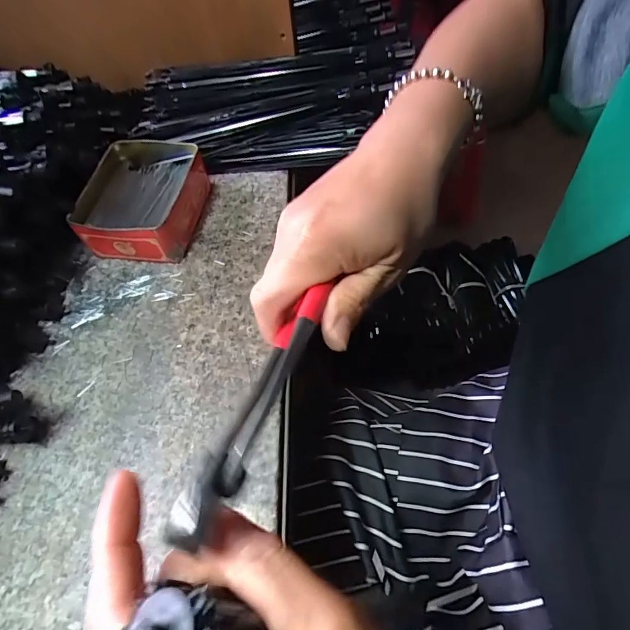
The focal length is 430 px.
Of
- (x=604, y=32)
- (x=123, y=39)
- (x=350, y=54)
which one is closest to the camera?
(x=604, y=32)

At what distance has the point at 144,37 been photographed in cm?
55.4

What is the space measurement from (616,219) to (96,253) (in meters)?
0.423

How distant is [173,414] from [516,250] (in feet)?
3.879

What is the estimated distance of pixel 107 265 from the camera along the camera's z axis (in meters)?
0.418

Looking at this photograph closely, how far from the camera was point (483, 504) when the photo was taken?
1.307ft

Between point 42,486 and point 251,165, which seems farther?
point 251,165

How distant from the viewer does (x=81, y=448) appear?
32.4cm

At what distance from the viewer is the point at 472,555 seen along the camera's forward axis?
1.164 ft

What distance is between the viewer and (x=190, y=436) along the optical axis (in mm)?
322

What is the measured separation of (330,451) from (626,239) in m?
0.304

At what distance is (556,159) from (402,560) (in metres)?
0.991

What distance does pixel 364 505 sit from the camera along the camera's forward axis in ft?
1.323

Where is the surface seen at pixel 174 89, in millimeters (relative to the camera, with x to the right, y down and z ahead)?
(-158, -253, 479)

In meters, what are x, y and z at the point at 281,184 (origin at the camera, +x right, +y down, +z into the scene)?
(-0.036, -0.140, 0.457)

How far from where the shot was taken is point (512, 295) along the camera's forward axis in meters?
1.102

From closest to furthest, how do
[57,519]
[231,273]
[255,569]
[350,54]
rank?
[255,569] → [57,519] → [231,273] → [350,54]

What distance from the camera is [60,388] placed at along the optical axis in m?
0.353

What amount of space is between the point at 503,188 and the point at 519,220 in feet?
0.530

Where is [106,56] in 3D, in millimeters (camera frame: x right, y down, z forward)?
(-279, -346, 570)

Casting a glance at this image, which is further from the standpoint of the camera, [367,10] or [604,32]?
[367,10]

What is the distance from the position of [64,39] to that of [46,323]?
0.404 metres
